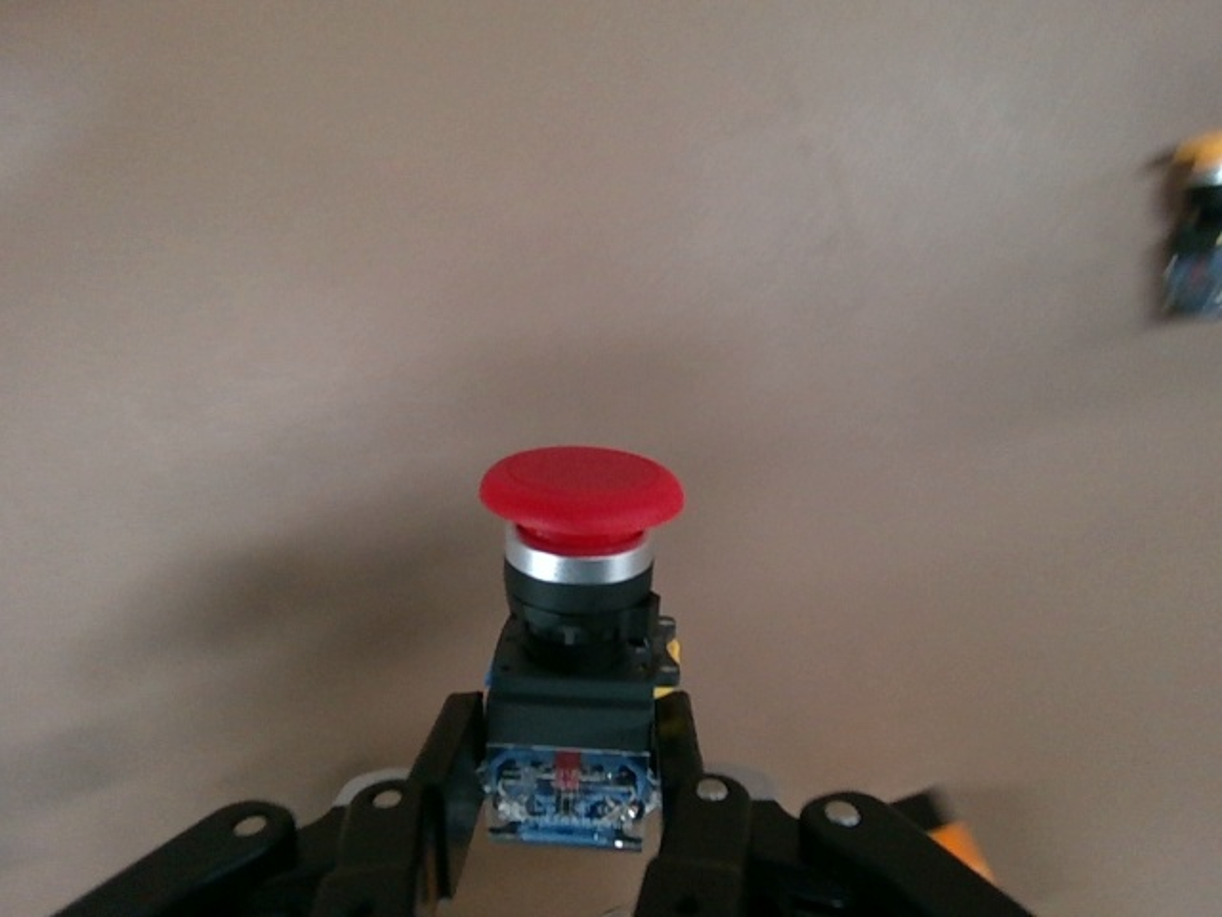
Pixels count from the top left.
What distance is the red button at <575, 497> from the camera at?
Roughly 0.135 metres
Find the true width of the red button at <575, 497>.
Roughly 0.038 metres
